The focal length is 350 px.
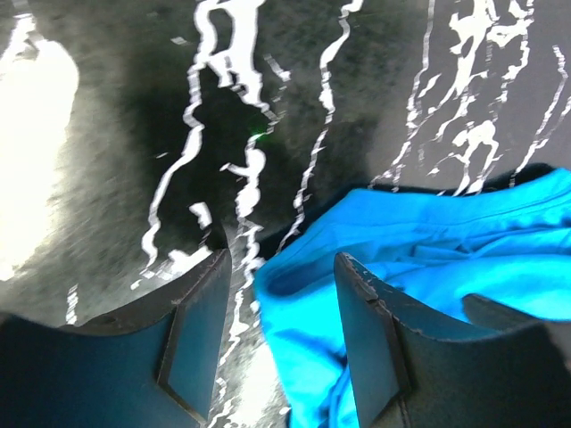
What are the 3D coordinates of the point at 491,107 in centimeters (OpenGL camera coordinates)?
(10.0, 5.4, -16.9)

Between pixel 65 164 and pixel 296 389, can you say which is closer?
pixel 65 164

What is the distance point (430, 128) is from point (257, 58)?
3.47 inches

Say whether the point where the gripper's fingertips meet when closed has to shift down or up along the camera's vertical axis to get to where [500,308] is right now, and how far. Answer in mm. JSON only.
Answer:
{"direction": "down", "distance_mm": 24}

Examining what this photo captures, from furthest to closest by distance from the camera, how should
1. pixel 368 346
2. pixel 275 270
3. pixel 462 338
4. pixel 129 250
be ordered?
pixel 275 270, pixel 129 250, pixel 368 346, pixel 462 338

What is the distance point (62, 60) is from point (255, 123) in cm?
6.4

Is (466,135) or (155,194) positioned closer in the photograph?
(155,194)

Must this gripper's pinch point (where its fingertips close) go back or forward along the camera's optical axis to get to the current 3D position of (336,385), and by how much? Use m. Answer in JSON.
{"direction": "forward", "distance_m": 0.055}

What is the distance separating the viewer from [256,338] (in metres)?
0.182

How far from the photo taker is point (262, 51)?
0.122 m

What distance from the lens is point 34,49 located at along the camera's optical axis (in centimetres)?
10.1

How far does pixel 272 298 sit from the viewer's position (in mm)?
164

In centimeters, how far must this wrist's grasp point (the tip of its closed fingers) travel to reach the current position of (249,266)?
2.0

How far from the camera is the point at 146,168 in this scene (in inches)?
4.98

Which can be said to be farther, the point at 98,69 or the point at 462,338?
the point at 98,69

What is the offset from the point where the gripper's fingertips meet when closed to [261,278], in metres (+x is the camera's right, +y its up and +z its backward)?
(-0.010, -0.009, -0.013)

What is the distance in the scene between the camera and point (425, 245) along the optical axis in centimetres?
18.9

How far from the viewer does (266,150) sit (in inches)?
5.48

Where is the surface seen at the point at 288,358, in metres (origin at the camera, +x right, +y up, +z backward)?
(0.001, -0.075, -0.183)

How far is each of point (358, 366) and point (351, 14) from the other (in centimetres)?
12.3

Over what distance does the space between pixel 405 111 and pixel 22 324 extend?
0.153 metres

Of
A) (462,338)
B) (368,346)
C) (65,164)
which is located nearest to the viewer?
(462,338)

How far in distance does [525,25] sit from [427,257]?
0.117 meters

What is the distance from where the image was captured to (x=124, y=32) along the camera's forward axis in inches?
4.19

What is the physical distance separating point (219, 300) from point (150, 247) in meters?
0.038

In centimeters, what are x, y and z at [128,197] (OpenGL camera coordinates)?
(-5.9, 0.7, -12.9)

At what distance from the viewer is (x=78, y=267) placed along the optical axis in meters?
0.134
